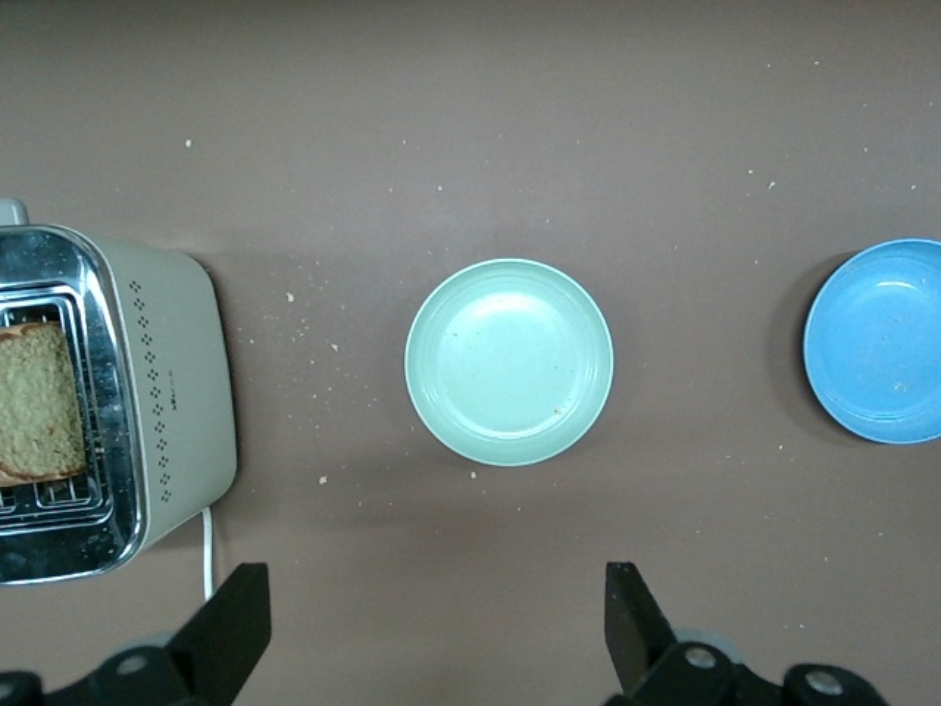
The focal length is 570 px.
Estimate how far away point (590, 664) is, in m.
0.59
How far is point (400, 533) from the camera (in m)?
0.58
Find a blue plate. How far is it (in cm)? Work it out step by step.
Pixel: (878, 340)
Edges: (871, 247), (871, 440)
Span in the image = 440 − 247 = 193 px
Real span ≈ 18.7 cm
Distance from the camera = focal length × real span / span in the image = 570 × 18.7 / 193 = 55.2 cm
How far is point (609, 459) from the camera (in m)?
0.57
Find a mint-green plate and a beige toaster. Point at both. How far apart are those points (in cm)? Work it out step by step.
Mint-green plate: pixel (509, 362), depth ≈ 56.0 cm
Beige toaster: pixel (163, 399), depth ≈ 42.8 cm
Difference across the image ≈ 27.0 cm
Depth difference = 56.0 − 42.8 = 13.2 cm
Distance = √(difference across the image² + depth difference²) = √(27.0² + 13.2²) = 30.1 cm
